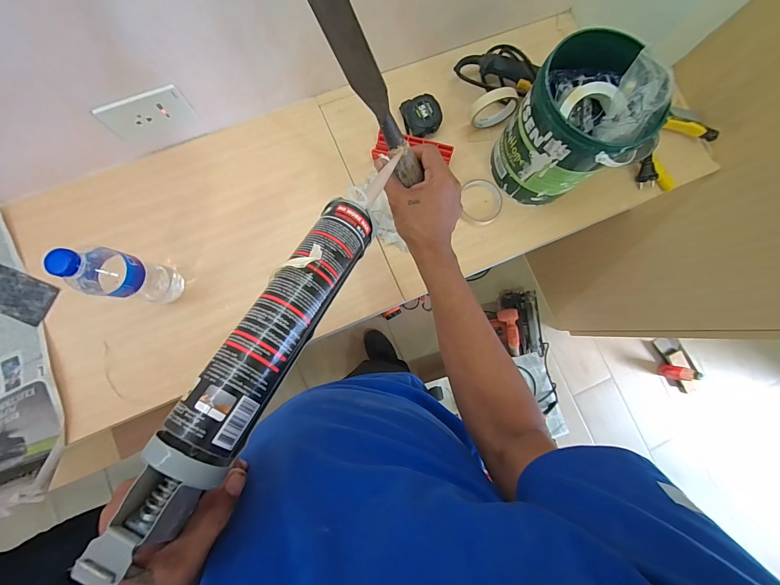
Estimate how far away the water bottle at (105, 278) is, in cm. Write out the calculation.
Opposite edges: (42, 264), (184, 282)
Actual span ≈ 20.0 cm
Span in the image = √((184 − 42)² + (282 − 264)²) = 143 px
Focal length ≈ 340 px
Depth = focal length × actual span ÷ span in the image = 340 × 20.0 ÷ 143 = 47.6 cm
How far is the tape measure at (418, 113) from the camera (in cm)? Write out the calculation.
Opposite edges: (415, 96), (427, 136)
Actual span ≈ 7.8 cm
Span in the image = √((427 − 415)² + (136 − 96)²) = 42 px
Depth = focal length × actual span ÷ span in the image = 340 × 7.8 ÷ 42 = 63.1 cm
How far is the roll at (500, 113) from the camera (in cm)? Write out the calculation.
Opposite edges: (471, 123), (516, 91)
Actual span ≈ 10.3 cm
Span in the image = √((516 − 471)² + (123 − 91)²) = 55 px
Depth = focal length × actual span ÷ span in the image = 340 × 10.3 ÷ 55 = 63.7 cm
